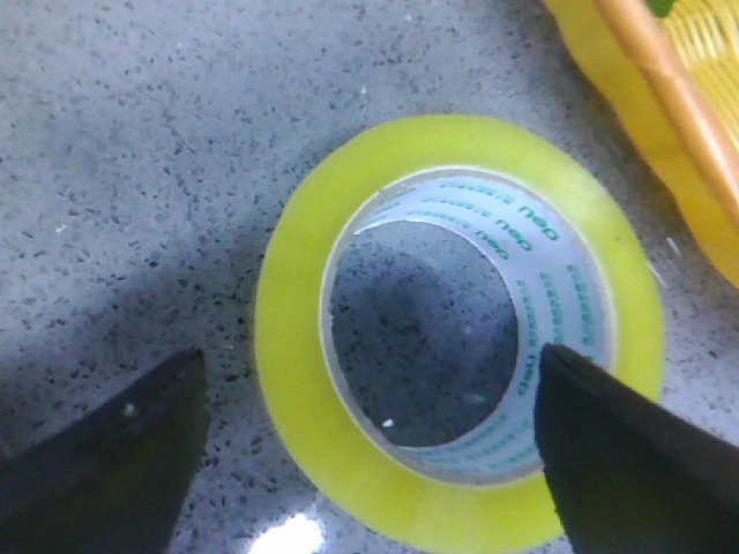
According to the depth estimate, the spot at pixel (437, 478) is 5.3 inches from the camera.
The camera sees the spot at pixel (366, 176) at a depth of 5.8 inches.
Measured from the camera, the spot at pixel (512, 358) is 7.6 inches away.
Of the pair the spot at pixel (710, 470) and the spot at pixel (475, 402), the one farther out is the spot at pixel (475, 402).
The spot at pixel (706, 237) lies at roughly 7.5 inches from the camera.
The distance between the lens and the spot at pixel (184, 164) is 7.0 inches.
